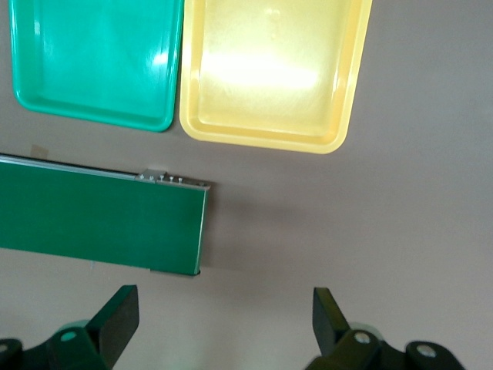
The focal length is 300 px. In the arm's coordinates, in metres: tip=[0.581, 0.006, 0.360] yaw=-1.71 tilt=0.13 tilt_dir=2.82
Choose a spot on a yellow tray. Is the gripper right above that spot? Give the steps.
Yellow tray: pixel (271, 65)
Spot straight below the gripper: (244, 170)
Error right in the picture ≈ 0.044 m
Error up in the picture ≈ 0.169 m
Picture right, in the arm's axes = (cos(yaw), sin(yaw)) = (cos(-1.71), sin(-1.71)) = (-0.139, -0.990)
Picture up, in the arm's axes = (-sin(yaw), cos(yaw)) = (0.990, -0.139)
Move = error right × picture right + error up × picture up = 0.044 × (-0.139, -0.990) + 0.169 × (0.990, -0.139) = (0.161, -0.067) m
New position = tip + move = (0.581, 0.006) + (0.161, -0.067) = (0.742, -0.061) m
Length of the move = √(0.161² + (-0.067)²) = 0.174 m
Lined up (within 0.02 m)? 0.174 ≥ 0.02, so no
